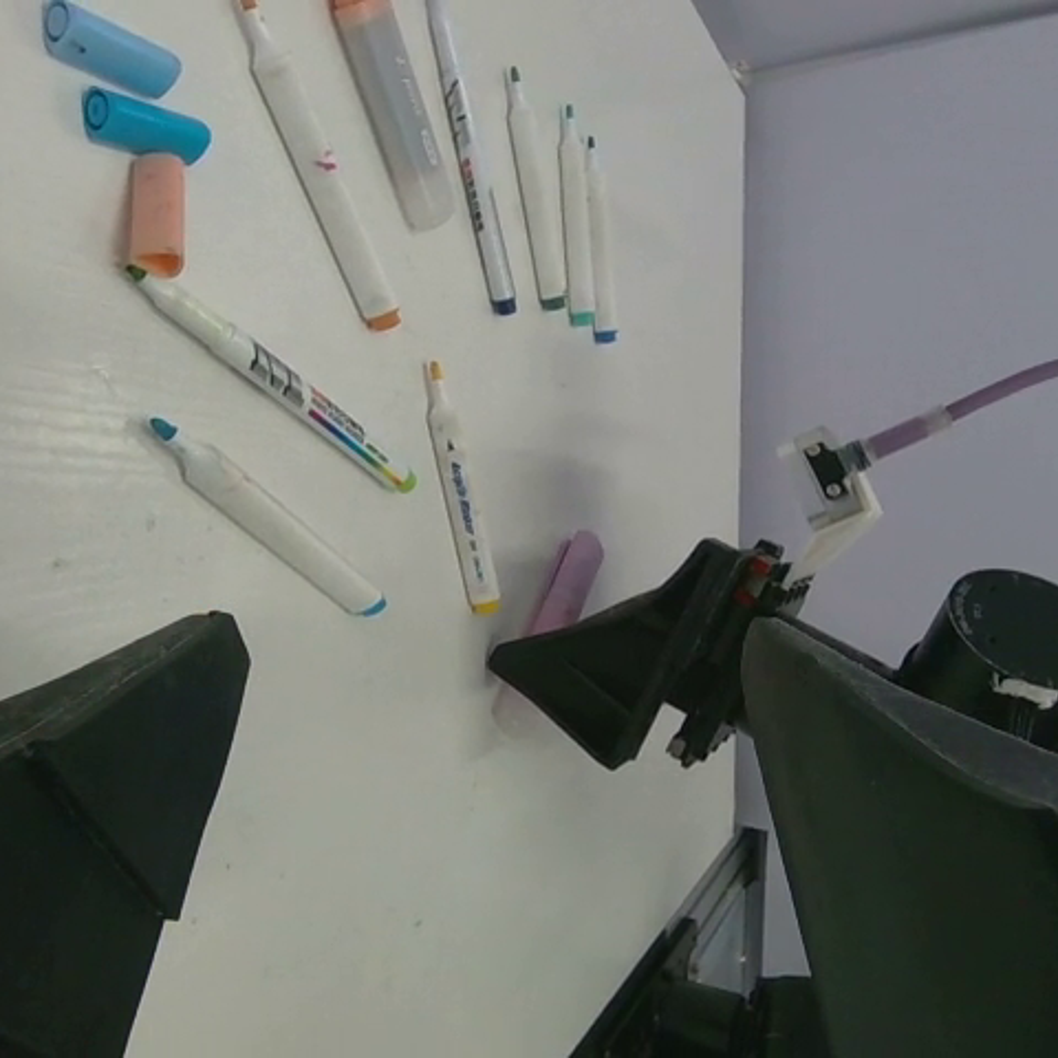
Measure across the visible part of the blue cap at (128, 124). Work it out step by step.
Actual size ≈ 3.0 cm
Opposite edges: (84, 110), (206, 148)
Apparent size = √((206 − 84)² + (148 − 110)²) = 128 px
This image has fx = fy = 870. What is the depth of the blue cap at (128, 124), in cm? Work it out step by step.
Distance from the camera = focal length × actual size ÷ apparent size = 870 × 3.0 ÷ 128 = 20.4 cm
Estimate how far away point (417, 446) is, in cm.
34.1
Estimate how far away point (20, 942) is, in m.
0.086
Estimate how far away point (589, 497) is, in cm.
49.4
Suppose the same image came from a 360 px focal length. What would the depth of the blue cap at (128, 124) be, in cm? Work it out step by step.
Distance from the camera = focal length × actual size ÷ apparent size = 360 × 3.0 ÷ 128 = 8.4 cm
